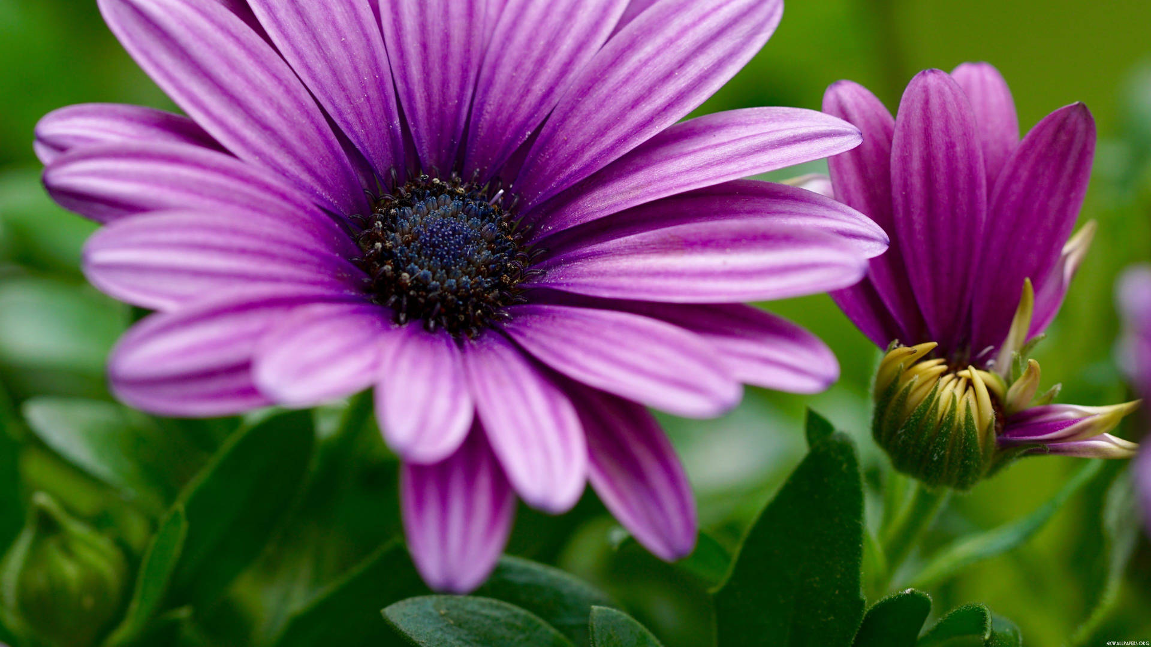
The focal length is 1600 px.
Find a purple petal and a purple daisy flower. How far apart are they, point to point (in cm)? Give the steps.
Purple petal: at (732, 209), depth ≈ 13.7 cm
Purple daisy flower: at (968, 271), depth ≈ 14.7 cm
Difference across the image ≈ 2.3 cm
Depth difference = 14.7 − 13.7 = 1.0 cm
Total distance = √(difference across the image² + depth difference²) = √(2.3² + 1.0²) = 2.5 cm
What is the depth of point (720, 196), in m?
0.139
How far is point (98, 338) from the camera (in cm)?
19.0
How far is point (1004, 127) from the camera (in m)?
0.148
